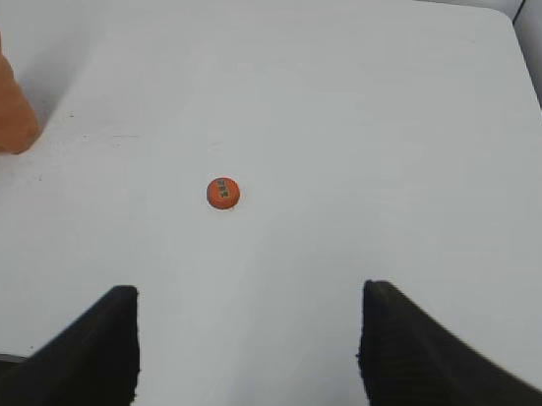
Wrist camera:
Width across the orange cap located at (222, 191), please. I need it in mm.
28 millimeters

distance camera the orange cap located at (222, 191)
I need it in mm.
420 millimeters

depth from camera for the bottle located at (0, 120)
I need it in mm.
426 millimeters

